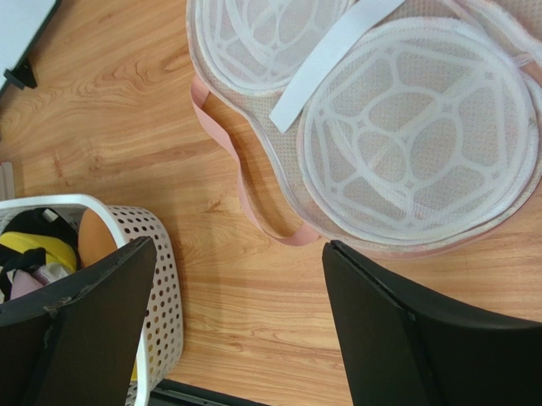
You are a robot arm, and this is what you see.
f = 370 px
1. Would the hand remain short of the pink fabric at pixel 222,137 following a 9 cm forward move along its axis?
Yes
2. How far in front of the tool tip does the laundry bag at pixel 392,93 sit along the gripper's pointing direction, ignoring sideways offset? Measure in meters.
0.141 m
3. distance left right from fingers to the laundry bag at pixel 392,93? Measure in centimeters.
Right: 10.9 cm
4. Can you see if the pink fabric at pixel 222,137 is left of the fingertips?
Yes
